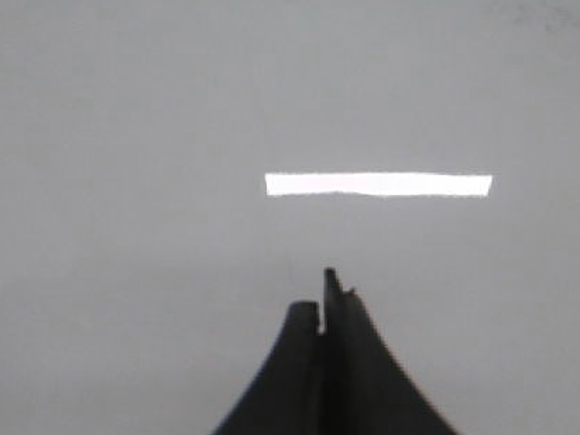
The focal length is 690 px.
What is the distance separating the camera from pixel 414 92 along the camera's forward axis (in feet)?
1.17

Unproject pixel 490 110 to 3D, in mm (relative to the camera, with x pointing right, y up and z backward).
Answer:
(104, 55, -353)

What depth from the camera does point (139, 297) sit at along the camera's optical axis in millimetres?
358

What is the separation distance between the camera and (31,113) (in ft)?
1.22

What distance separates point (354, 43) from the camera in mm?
360

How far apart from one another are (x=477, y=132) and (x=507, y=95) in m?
0.03

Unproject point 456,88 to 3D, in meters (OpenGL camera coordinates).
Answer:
(0.087, 0.067, -0.355)

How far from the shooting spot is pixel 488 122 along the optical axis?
35.3 cm

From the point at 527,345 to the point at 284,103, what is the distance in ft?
0.56

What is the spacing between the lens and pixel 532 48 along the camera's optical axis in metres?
0.35

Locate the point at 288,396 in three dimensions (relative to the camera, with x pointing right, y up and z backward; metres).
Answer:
(0.000, -0.021, -0.085)

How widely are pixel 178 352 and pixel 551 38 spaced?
250 mm

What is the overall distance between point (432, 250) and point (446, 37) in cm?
11.2

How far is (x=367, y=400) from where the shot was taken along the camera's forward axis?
84 millimetres

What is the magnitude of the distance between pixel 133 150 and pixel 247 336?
0.11m

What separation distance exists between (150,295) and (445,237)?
151 millimetres

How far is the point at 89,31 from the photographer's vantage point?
1.218 ft

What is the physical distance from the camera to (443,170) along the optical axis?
352 millimetres
